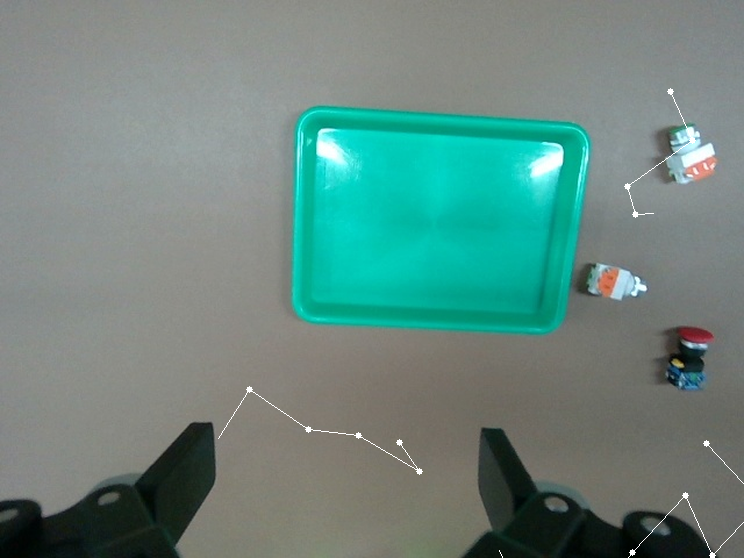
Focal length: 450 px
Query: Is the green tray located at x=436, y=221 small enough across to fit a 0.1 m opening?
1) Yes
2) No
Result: 2) No
